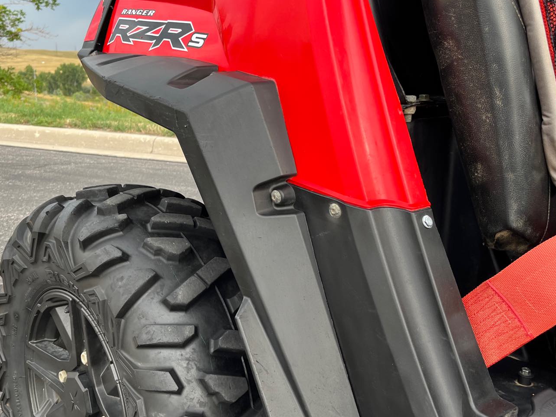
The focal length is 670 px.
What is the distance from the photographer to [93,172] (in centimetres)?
567

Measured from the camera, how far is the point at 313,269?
3.65 ft

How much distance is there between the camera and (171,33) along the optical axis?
4.76 ft

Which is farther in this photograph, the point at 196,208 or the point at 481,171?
the point at 196,208

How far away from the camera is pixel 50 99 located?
49.9ft

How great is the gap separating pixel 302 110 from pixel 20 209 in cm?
378

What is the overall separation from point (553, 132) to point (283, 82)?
458mm

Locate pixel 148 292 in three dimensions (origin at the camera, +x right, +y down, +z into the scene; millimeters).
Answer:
(-231, 149, 1191)

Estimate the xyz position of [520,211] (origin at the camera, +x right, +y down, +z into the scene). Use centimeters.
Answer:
(42, 0, 117)

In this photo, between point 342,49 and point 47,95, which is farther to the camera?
point 47,95

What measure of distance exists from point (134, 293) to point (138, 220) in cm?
22

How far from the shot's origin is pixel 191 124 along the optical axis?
44.8 inches

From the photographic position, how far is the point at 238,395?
3.77 ft

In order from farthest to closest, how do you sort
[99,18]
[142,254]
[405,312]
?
[99,18]
[142,254]
[405,312]

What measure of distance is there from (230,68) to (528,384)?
0.78m

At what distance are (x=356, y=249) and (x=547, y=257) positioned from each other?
34 cm

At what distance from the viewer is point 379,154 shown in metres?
1.04

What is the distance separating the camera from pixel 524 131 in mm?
1134

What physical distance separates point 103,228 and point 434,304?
65 cm

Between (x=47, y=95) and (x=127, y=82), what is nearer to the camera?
(x=127, y=82)

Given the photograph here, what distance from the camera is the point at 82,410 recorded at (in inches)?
53.8

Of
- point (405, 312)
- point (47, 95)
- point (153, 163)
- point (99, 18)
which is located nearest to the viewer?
point (405, 312)

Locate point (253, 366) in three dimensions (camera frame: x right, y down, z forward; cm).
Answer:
(-4, 25, 107)
